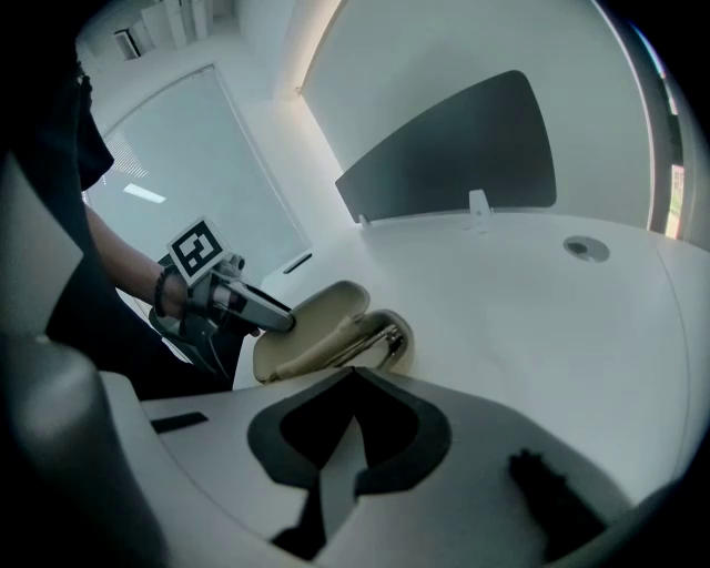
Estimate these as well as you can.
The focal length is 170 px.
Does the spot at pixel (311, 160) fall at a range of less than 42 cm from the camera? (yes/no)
no
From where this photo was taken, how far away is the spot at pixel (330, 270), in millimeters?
471 mm or so.
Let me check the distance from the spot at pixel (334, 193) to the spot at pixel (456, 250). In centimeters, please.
Just about 94.6 cm.
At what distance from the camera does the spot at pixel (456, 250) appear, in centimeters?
Estimated at 25.5 cm.
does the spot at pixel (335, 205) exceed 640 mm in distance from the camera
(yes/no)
yes
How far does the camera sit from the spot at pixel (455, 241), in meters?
I'd estimate 0.278 m.
